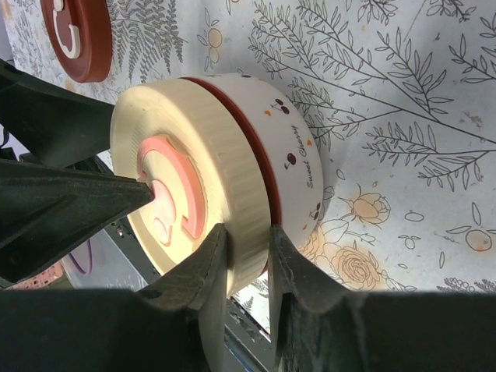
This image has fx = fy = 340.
fingertips → the dark red lid at pixel (x=81, y=16) = 26.1 cm.
